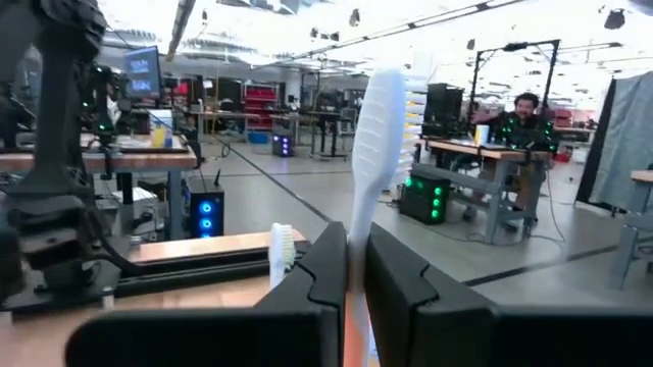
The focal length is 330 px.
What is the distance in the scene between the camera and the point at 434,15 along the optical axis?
505.4cm

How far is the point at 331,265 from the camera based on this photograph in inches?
2.88

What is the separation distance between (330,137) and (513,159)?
3.759 metres

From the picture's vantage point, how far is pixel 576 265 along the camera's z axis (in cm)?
264.5

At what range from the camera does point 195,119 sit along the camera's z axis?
19.507ft

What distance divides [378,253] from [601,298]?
9.450 feet

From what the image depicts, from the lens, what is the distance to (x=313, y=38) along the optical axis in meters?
5.731

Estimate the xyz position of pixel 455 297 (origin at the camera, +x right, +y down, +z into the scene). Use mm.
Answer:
(24, 21, 60)

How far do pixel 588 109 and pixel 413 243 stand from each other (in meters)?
4.230

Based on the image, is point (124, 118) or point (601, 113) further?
point (601, 113)

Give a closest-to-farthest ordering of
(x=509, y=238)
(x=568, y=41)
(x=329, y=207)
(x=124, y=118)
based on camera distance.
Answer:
(x=124, y=118), (x=509, y=238), (x=329, y=207), (x=568, y=41)

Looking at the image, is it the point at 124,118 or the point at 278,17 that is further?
the point at 278,17

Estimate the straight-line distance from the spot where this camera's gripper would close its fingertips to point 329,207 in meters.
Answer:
3.555

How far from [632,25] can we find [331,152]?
4726 millimetres

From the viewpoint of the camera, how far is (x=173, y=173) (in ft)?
5.457

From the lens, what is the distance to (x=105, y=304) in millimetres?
438

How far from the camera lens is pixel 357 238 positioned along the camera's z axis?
3.75 inches

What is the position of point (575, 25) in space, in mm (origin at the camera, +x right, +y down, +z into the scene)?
(3605, -2224, 4698)

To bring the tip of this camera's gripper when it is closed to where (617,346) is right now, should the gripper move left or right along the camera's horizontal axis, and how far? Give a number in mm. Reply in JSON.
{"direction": "right", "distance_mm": 21}

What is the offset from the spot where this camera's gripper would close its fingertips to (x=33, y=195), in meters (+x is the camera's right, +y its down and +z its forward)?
(-0.355, -0.001, 0.277)

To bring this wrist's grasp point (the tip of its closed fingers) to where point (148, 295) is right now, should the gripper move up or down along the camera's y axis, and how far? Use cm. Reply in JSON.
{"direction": "down", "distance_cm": 14.7}

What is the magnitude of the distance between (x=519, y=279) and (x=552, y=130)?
1761mm

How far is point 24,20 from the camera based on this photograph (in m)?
0.344

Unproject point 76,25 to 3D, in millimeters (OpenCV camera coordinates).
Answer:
(-320, -199, 421)

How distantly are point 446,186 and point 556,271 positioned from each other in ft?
3.793

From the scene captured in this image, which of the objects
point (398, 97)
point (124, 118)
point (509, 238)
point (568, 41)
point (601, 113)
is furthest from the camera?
point (568, 41)

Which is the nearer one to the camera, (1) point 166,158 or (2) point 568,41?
(1) point 166,158
